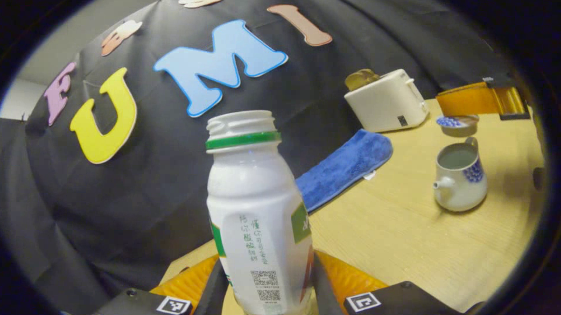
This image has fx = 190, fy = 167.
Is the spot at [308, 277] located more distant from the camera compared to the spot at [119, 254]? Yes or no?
No.

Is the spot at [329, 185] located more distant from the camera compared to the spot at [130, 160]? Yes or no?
No.

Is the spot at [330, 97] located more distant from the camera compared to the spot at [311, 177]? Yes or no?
Yes.

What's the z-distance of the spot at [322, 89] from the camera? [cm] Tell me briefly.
Estimated at 57.5 centimeters.

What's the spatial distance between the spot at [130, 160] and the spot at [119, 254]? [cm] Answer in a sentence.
It's about 51.1 centimeters.

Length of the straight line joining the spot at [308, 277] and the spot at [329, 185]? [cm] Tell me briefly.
Best guess: 31.4 centimeters.

